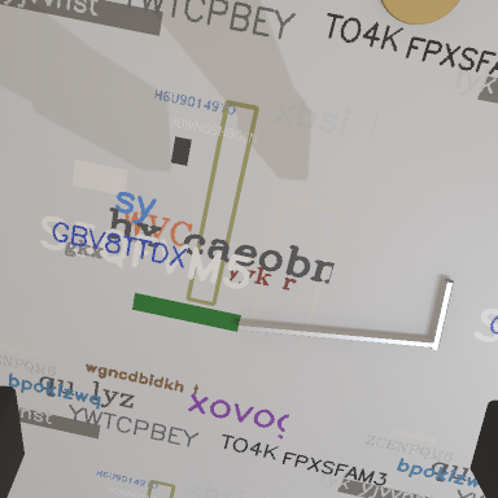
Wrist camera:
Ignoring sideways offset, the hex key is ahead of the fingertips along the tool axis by 0.077 m.
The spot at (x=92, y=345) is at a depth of 0.226 m.
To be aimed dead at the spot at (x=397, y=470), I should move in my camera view down.
